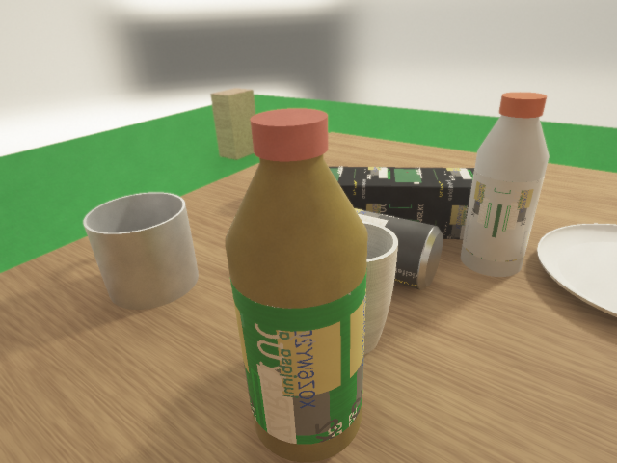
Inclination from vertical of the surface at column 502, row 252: 0°
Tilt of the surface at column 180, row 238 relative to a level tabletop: 90°
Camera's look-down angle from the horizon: 28°
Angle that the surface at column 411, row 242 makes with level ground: 40°
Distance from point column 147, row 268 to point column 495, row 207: 27.5 cm
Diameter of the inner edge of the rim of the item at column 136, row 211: 7.3 cm
